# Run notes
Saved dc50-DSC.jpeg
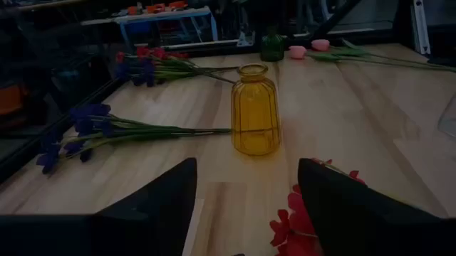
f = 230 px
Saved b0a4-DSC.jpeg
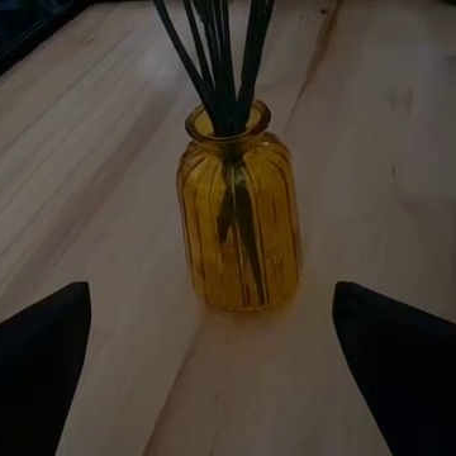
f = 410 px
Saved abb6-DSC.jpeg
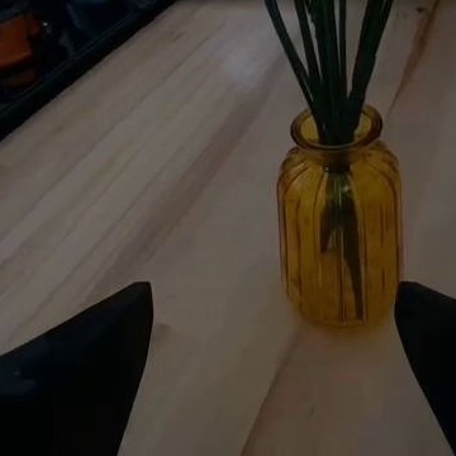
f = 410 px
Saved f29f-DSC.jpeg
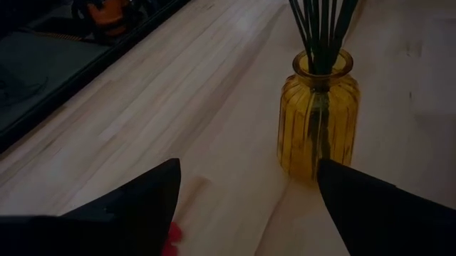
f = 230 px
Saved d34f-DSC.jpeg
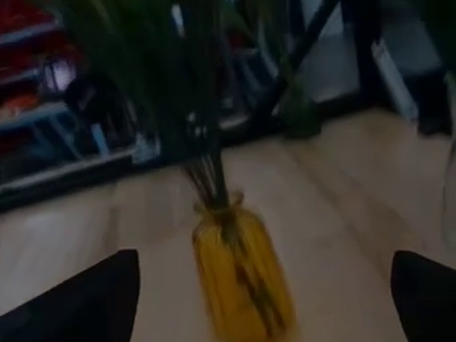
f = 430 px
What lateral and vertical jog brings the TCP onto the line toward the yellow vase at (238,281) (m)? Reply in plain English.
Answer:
The move is 0.008 meters left and 0.104 meters down.
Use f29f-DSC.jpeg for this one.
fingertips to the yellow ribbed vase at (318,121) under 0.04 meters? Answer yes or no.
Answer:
no
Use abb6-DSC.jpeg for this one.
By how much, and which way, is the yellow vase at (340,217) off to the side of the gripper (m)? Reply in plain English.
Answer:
It comes to 0.034 meters right.
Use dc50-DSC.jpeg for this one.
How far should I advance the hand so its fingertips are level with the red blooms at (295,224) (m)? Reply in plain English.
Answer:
Approximately 0.076 meters.
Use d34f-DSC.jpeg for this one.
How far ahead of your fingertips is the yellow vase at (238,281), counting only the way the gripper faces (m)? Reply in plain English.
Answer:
About 0.170 meters along the axis.
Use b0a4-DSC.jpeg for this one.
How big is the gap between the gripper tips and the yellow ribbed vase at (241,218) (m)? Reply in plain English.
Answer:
Around 0.092 meters, I'd say.
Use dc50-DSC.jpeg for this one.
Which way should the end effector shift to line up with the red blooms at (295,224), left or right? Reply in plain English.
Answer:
The answer is right.
